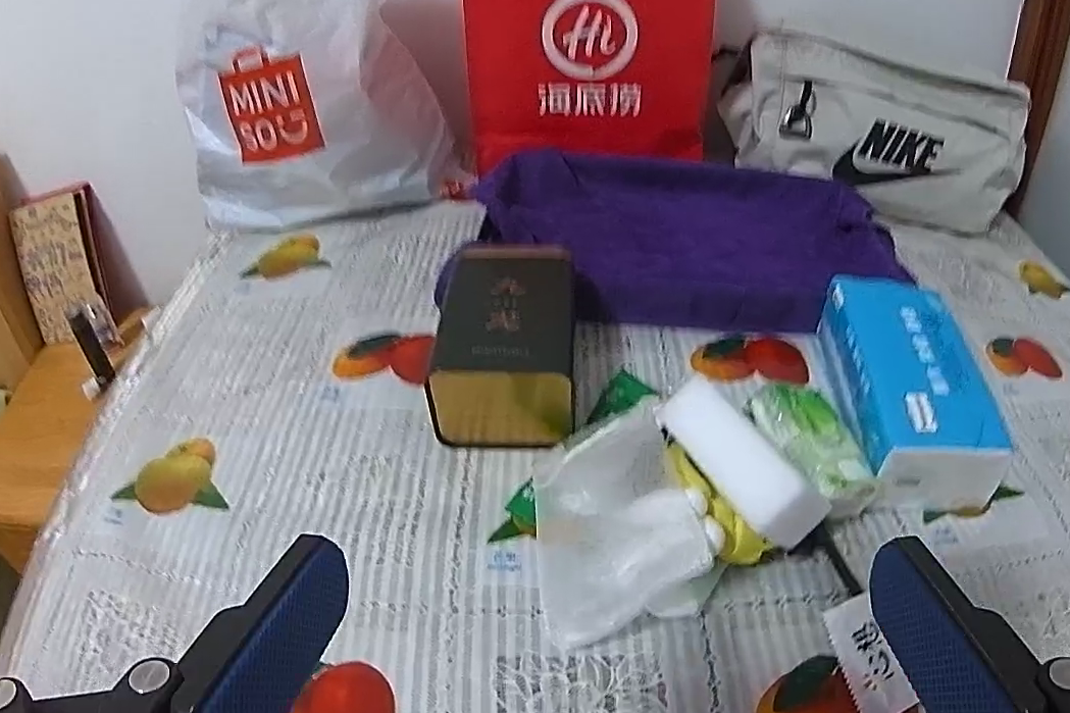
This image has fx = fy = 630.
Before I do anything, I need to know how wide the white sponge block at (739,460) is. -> I'd put it at 3.1 centimetres.
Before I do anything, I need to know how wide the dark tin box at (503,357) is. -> I'd put it at 7.7 centimetres.
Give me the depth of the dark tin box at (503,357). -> The depth is 32.7 centimetres.
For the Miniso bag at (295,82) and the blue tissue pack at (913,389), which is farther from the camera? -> The Miniso bag is further.
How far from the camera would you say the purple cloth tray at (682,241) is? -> 53.0 centimetres from the camera.
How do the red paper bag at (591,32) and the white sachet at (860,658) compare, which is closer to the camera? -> The white sachet is closer.
